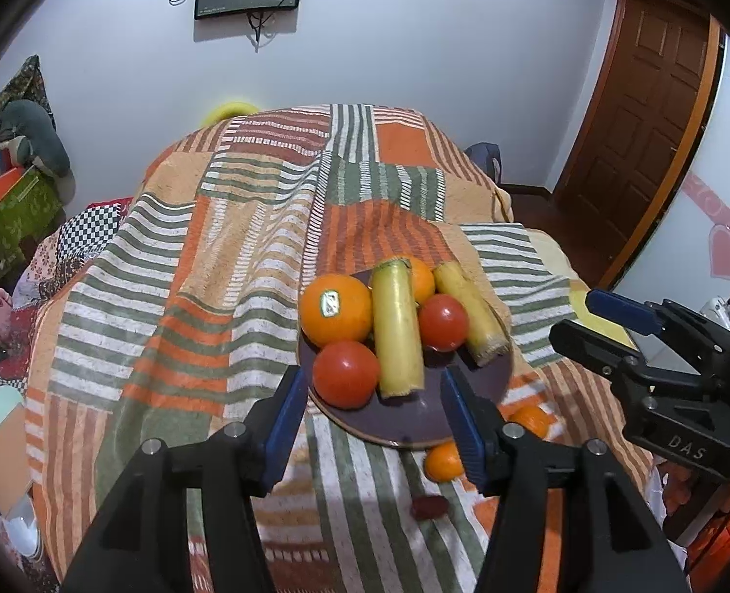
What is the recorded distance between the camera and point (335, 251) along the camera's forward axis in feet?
1.087

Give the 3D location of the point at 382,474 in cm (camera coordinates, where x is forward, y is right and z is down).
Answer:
(18.5, 1.1, 12.6)

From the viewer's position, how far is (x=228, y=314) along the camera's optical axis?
274 mm

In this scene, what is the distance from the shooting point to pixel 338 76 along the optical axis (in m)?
1.011

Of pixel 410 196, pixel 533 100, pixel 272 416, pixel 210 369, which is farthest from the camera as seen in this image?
pixel 533 100

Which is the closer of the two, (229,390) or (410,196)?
(229,390)

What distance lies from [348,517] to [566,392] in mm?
234

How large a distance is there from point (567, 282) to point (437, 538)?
34.5cm

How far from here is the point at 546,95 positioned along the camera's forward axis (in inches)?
49.98

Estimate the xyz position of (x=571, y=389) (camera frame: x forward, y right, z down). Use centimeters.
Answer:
(24.2, 20.9, 9.5)

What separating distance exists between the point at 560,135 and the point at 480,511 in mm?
2291

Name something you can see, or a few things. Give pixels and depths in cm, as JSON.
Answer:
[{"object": "striped patchwork blanket", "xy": [219, 254], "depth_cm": 30.5}, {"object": "dark plate", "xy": [423, 422], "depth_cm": 21.3}, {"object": "stickered orange", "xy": [336, 310], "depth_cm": 22.5}]

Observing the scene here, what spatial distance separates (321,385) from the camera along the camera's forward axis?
20.0cm

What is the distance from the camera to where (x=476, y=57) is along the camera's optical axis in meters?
1.042

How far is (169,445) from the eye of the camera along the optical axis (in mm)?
170

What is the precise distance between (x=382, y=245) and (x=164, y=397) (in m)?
0.291

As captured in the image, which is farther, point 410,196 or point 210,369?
point 410,196

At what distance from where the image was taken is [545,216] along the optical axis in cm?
176.7
